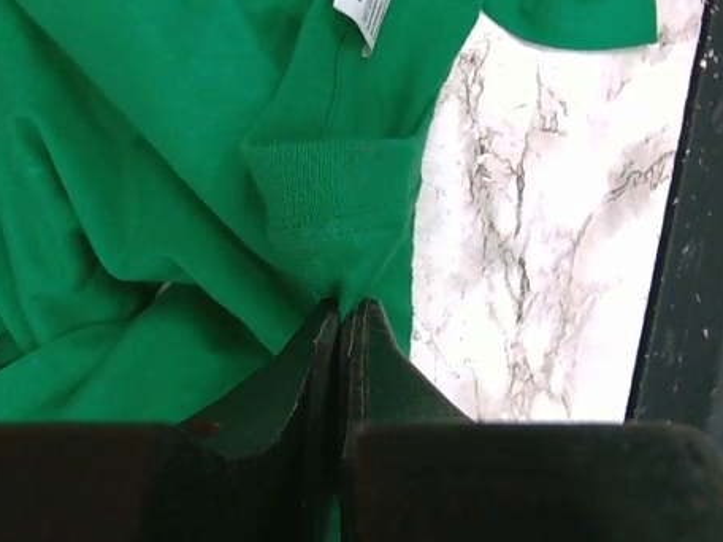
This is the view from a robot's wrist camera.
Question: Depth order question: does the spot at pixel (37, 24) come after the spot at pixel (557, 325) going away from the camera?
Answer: No.

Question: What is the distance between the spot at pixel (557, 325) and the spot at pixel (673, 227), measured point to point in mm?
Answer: 78

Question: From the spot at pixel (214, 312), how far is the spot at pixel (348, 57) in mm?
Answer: 106

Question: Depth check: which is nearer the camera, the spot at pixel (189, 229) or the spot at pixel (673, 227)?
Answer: spot at pixel (189, 229)

